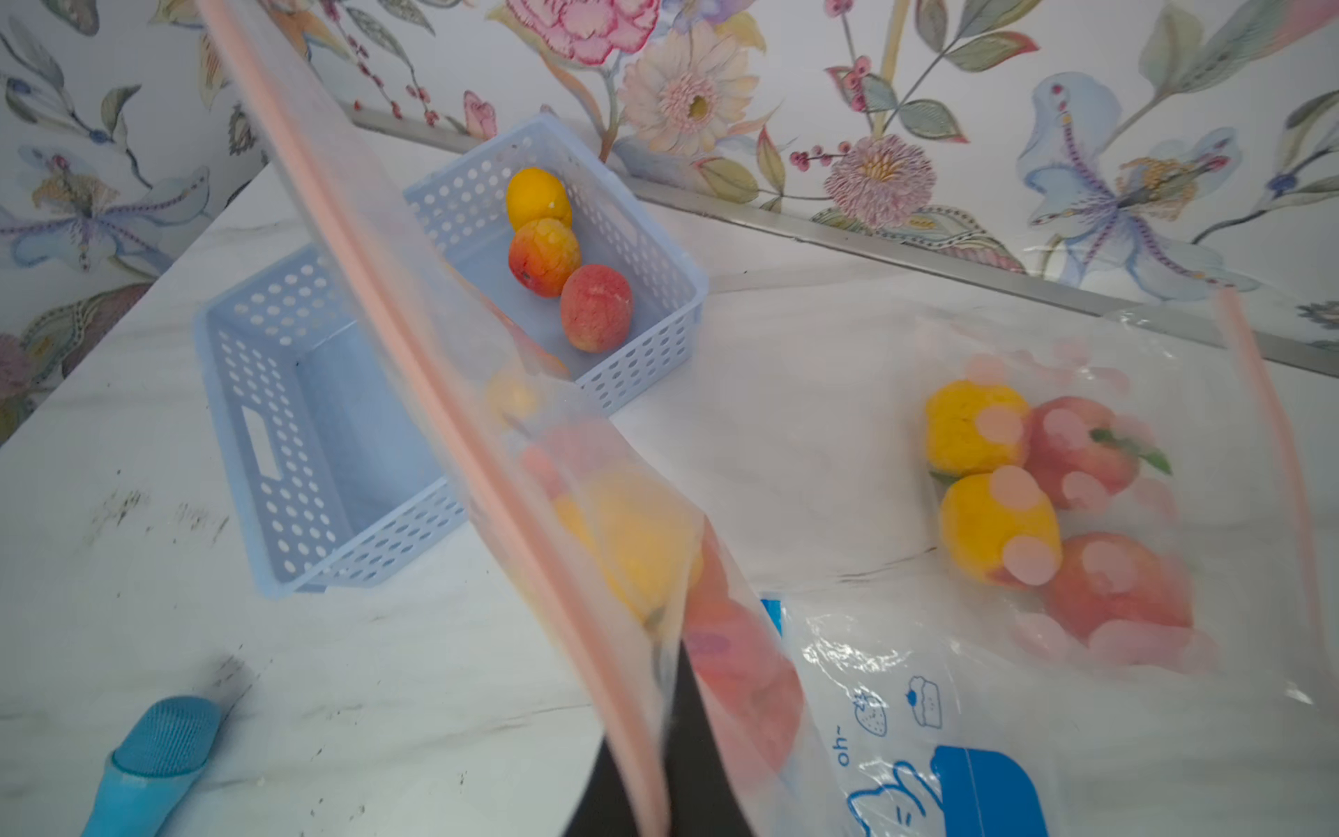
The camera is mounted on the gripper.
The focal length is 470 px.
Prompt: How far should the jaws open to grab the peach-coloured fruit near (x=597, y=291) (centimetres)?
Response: about 5.9 centimetres

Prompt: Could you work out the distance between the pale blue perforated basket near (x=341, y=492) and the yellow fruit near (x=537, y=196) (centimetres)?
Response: about 28.8 centimetres

